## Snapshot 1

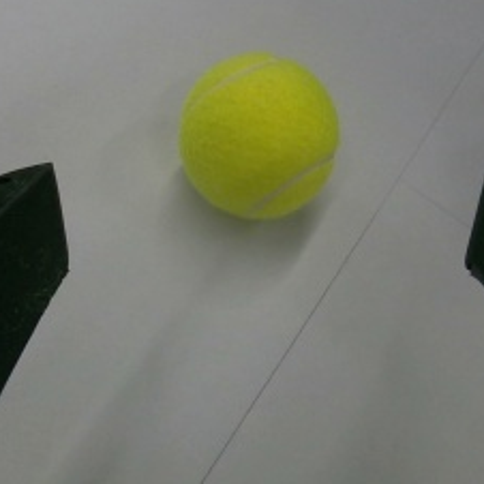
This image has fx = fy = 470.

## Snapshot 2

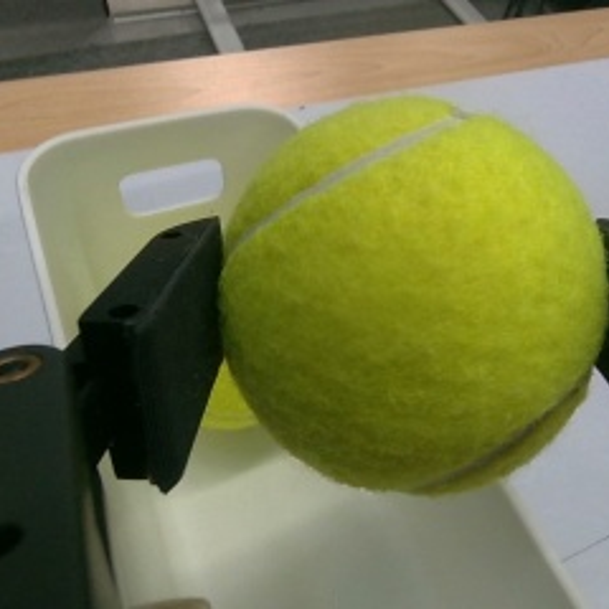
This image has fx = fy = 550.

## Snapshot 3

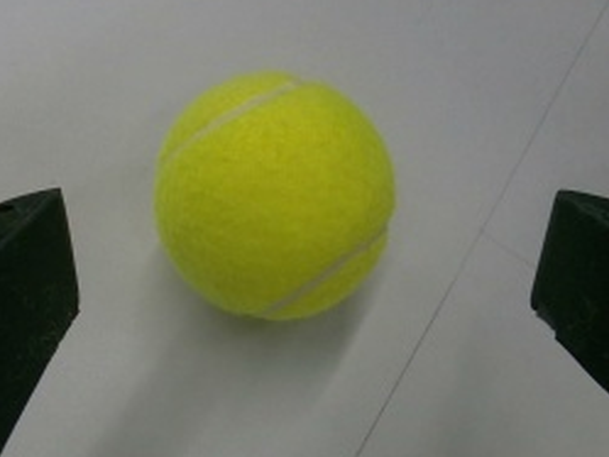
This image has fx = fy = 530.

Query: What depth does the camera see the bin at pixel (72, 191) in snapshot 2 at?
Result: 20.3 cm
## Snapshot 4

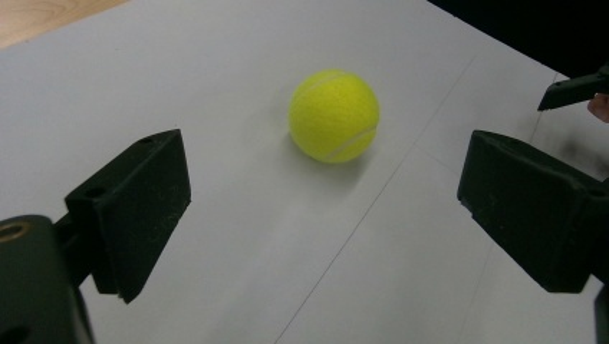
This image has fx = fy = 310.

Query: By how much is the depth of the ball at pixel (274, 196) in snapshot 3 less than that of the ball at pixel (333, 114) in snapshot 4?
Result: 8.2 cm
